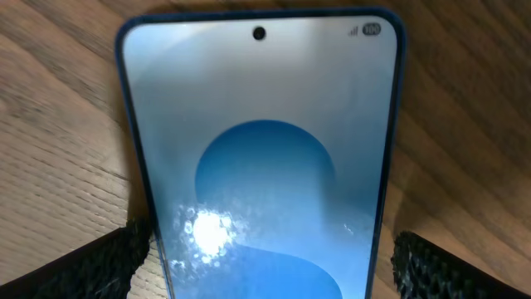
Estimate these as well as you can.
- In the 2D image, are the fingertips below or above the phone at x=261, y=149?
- Below.
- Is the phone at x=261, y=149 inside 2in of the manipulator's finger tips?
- Yes.
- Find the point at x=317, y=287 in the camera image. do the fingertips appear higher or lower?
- Higher.
